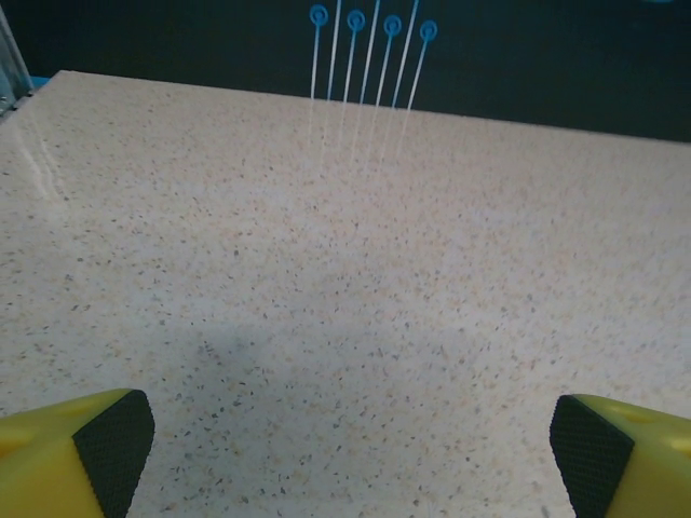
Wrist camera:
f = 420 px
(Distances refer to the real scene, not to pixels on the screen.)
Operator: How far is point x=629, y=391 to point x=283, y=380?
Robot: ~0.213 m
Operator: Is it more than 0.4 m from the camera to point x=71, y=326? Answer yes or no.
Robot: No
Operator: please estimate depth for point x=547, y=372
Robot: ~0.260 m
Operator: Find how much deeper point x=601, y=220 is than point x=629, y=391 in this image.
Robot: ~0.122 m
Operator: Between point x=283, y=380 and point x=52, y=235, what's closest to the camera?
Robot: Point x=283, y=380
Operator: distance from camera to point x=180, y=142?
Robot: ~0.378 m
